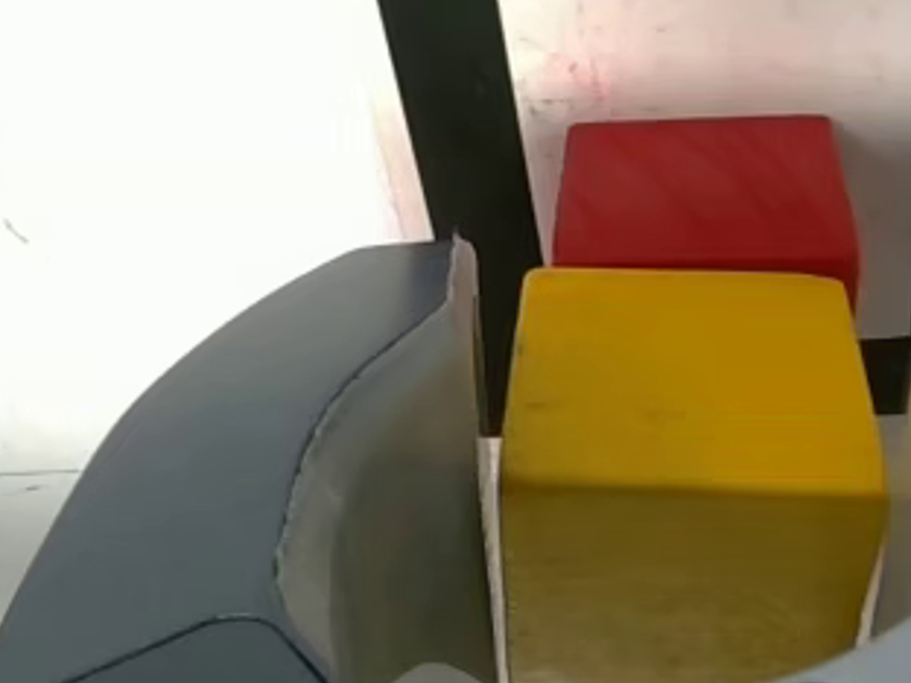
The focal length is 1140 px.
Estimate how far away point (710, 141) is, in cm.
17.1
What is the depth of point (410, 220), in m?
0.20
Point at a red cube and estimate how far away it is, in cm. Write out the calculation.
Position in the image: (705, 188)
Endpoints: (563, 173), (855, 215)
Size in the image = √((855 − 563)² + (215 − 173)²) = 295 px
Actual size ≈ 4.2 cm
Distance = focal length × actual size / size in the image = 1140 × 4.2 / 295 = 16.2 cm
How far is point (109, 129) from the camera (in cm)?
19.1
